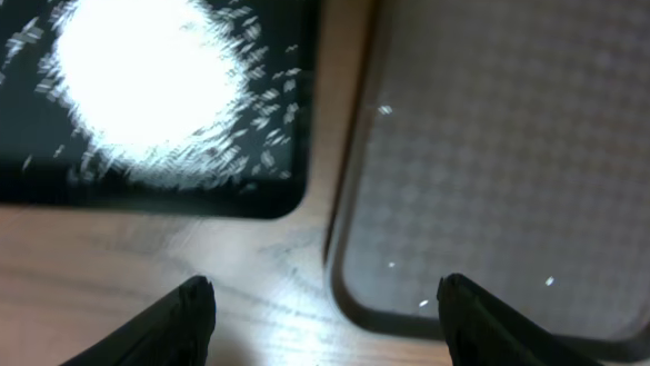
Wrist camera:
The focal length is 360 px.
How far is the black tray @ [28, 130] beyond where the jaws currently end, along the gripper axis in millimeters? Answer: 144
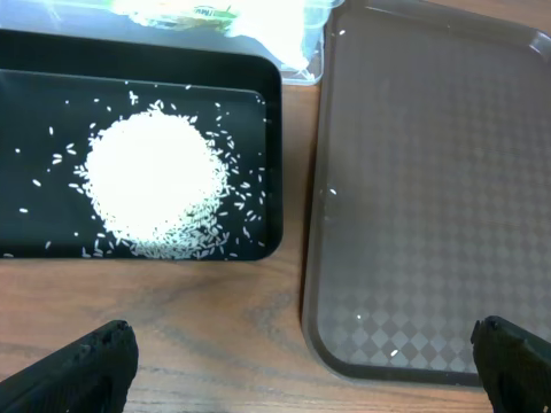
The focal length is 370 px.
How far is the black tray @ [20, 82] beyond where the jaws currently end, along the gripper axis in millimeters? Answer: 270
